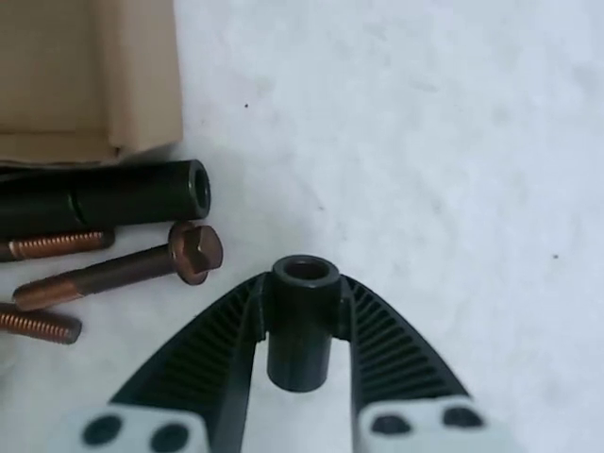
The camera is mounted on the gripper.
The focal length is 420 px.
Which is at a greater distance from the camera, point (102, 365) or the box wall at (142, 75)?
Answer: Point (102, 365)
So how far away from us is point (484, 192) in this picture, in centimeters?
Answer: 13.0 centimeters
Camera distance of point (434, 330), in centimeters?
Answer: 14.5 centimeters
